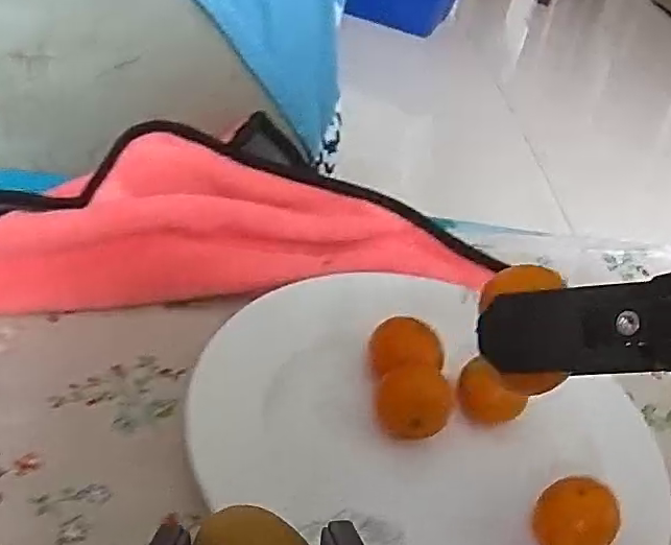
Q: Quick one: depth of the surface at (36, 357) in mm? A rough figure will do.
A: 308 mm
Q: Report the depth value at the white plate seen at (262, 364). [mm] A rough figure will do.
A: 318 mm
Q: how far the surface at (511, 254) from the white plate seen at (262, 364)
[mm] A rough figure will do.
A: 199 mm
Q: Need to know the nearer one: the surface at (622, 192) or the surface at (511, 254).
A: The surface at (511, 254)
